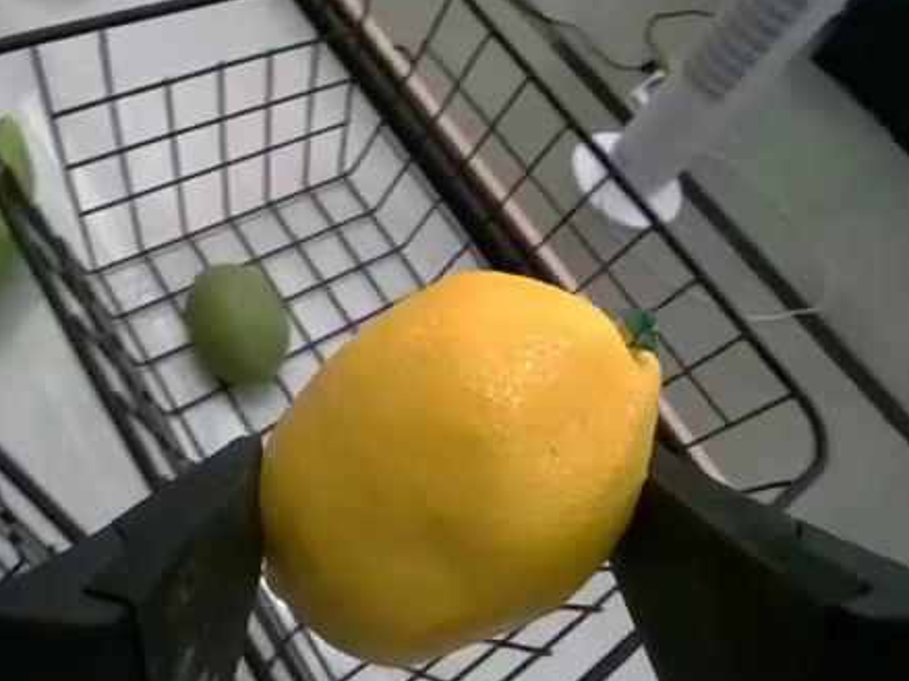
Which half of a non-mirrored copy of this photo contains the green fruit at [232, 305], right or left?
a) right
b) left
b
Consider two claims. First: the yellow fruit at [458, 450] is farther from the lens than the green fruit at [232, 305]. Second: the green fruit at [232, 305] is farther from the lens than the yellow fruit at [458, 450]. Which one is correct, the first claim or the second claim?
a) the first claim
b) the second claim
b
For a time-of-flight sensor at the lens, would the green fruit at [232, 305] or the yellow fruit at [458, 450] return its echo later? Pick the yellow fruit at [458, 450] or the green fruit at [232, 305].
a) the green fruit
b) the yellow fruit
a
